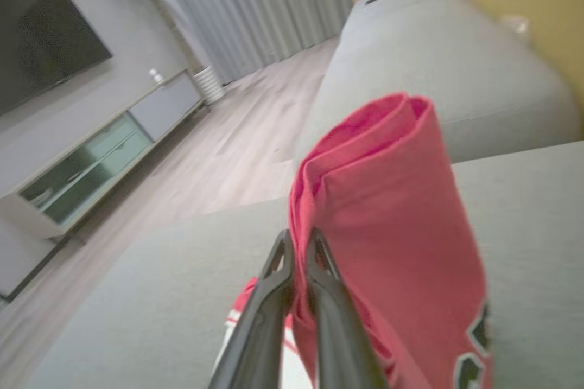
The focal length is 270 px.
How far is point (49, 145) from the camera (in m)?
1.883
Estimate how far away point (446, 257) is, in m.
0.131
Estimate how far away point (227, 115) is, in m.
2.594
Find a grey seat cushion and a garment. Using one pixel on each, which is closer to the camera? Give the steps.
Grey seat cushion: pixel (423, 48), depth ≈ 71.4 cm
Garment: pixel (398, 255), depth ≈ 12.4 cm
Comparison: 12.4 < 71.4
Closer to the camera: garment
